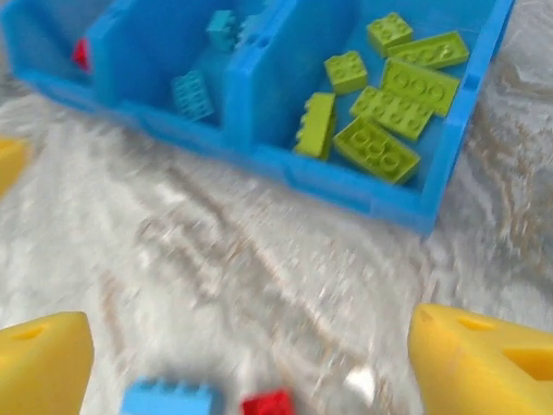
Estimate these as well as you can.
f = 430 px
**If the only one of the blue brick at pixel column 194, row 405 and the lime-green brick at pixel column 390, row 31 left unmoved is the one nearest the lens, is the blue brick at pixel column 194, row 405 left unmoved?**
Yes

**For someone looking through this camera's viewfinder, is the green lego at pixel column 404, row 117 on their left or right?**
Right

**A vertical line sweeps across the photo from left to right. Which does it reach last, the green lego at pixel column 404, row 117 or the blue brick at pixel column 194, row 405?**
The green lego

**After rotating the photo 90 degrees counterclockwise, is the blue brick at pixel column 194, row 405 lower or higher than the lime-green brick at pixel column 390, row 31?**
Lower

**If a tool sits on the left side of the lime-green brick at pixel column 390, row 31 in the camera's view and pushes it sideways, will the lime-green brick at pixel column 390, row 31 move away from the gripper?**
Yes

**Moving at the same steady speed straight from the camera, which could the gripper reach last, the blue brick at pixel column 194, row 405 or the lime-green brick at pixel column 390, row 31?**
The lime-green brick

